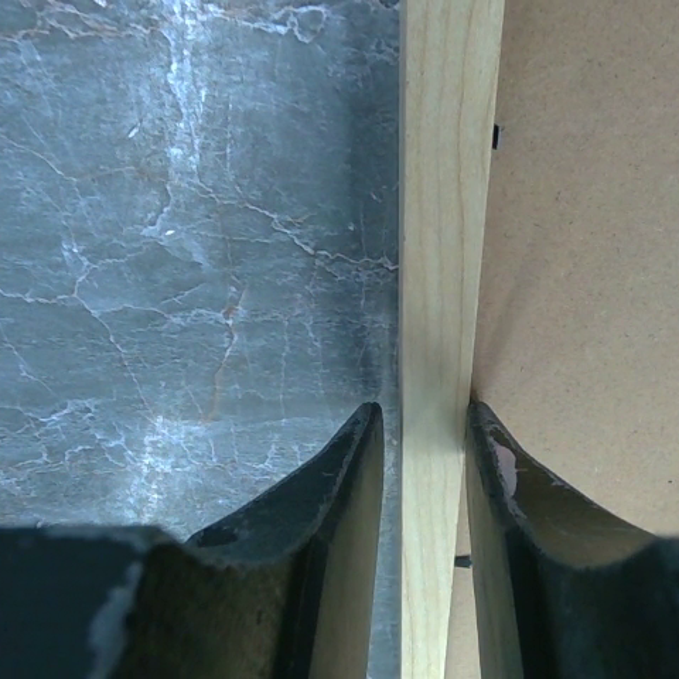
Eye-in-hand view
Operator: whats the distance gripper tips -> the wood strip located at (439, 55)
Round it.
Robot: 8 cm
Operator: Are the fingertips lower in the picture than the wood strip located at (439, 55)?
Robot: yes
